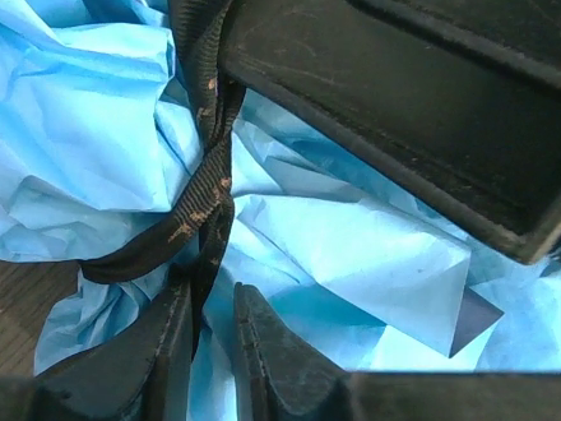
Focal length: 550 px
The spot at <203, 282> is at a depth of 13.5 centimeters.
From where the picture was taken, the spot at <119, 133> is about 9.9 centimeters away.
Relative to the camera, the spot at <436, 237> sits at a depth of 13.0 centimeters.
